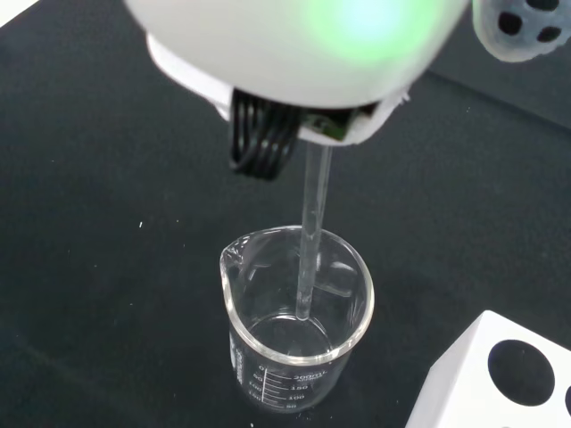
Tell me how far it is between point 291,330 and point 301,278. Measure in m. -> ~0.053 m
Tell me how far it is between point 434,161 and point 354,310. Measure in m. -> ~0.196 m
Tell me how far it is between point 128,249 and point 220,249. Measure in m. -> ~0.060 m
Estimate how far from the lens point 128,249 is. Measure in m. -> Roughly 0.359 m.
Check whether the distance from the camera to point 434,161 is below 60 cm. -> yes
